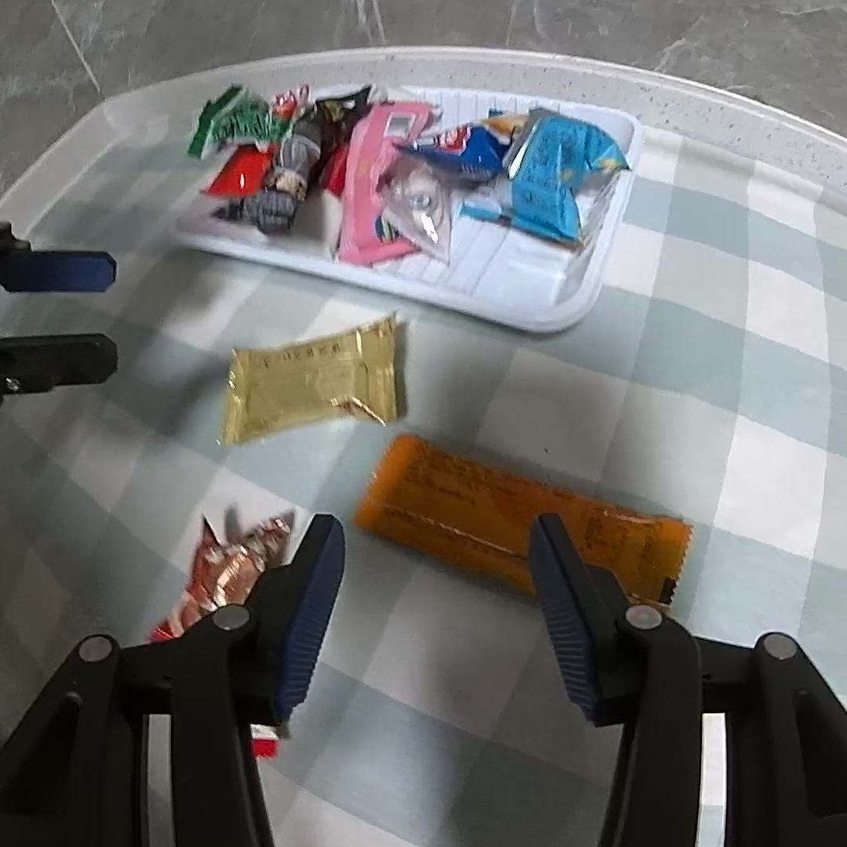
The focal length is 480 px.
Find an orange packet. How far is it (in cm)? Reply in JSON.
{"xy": [466, 512], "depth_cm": 17.7}
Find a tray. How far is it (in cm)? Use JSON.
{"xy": [510, 277], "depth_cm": 24.2}
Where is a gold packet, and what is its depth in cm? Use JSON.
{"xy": [343, 373], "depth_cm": 20.0}
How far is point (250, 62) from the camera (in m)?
0.361
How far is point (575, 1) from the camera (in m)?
0.225
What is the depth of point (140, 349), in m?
0.262
